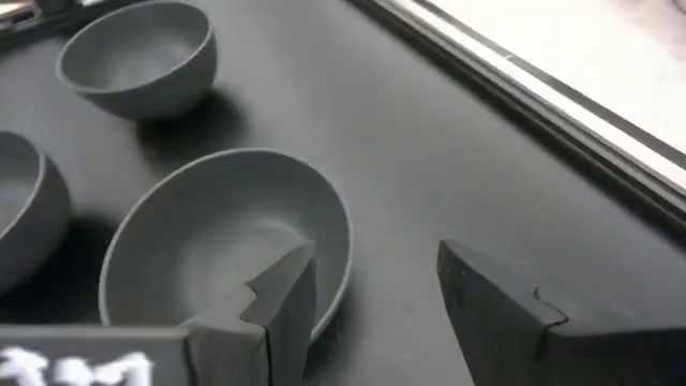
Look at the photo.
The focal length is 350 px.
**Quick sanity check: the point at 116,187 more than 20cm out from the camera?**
yes

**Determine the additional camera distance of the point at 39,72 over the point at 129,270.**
22.5cm

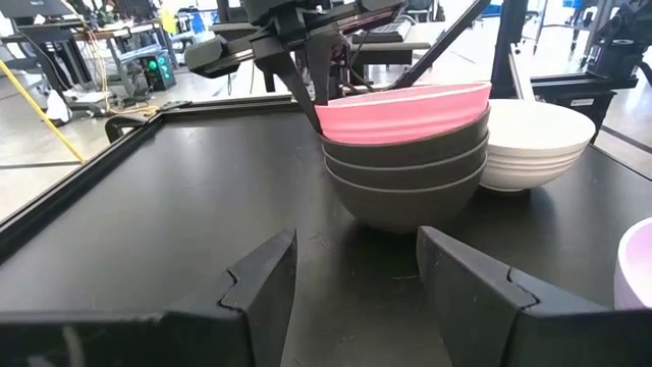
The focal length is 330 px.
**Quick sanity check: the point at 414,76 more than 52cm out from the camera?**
yes

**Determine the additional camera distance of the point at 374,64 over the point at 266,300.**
97.2cm

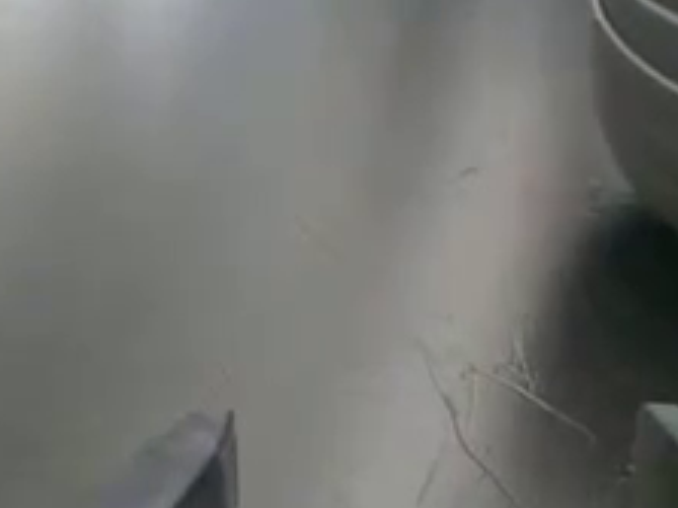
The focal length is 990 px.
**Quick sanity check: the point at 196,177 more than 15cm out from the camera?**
yes

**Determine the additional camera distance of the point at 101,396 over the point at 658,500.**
17.7cm

